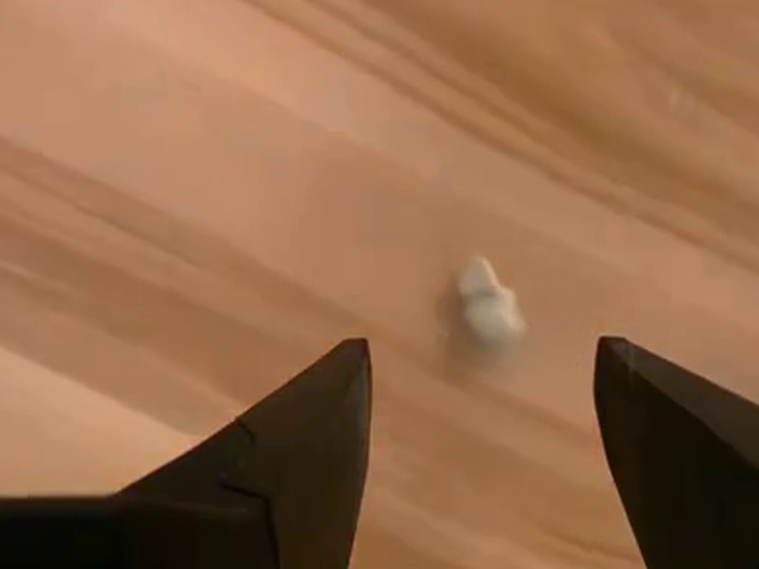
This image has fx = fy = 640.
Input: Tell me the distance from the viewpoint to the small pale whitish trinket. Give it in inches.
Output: 6
